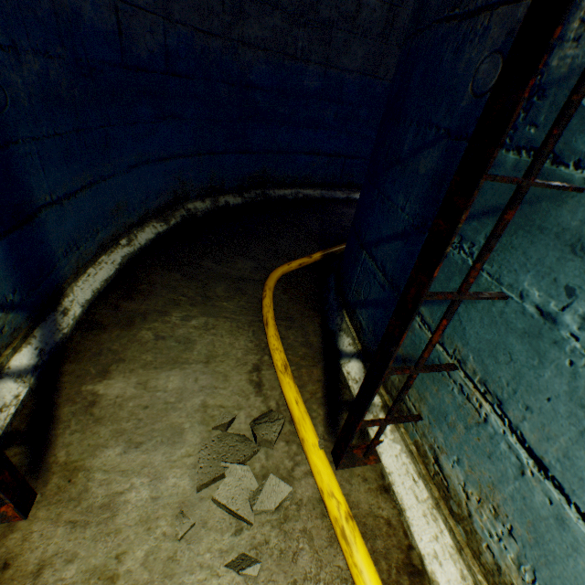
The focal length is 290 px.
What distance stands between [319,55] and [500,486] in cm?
420

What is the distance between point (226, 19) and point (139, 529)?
12.1ft

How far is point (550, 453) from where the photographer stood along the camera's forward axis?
28.4 inches

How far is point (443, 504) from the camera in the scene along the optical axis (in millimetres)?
1052

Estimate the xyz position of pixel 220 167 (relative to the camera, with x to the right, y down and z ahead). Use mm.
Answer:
(-821, -1427, 3346)

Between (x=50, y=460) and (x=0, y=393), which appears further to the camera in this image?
(x=0, y=393)

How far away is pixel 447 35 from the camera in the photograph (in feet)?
3.51

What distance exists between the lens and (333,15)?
324 centimetres

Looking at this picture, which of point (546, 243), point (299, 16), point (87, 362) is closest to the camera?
point (546, 243)

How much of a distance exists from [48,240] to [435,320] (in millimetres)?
1939

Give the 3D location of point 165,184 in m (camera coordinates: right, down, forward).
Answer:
(-1.19, -1.02, 2.75)

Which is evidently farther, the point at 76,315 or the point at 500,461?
the point at 76,315

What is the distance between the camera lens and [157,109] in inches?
94.1

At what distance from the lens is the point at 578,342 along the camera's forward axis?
2.19 feet

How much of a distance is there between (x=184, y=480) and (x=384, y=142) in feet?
5.99

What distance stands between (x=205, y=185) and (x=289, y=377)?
2.57 meters

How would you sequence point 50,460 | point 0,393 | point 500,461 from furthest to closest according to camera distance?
1. point 0,393
2. point 50,460
3. point 500,461

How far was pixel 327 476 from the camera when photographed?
45.9 inches

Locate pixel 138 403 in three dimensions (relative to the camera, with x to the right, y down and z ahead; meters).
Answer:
(-0.72, 0.52, 1.37)

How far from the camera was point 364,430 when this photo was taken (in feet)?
4.69

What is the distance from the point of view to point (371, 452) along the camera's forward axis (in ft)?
4.13

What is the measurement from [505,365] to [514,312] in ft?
0.51
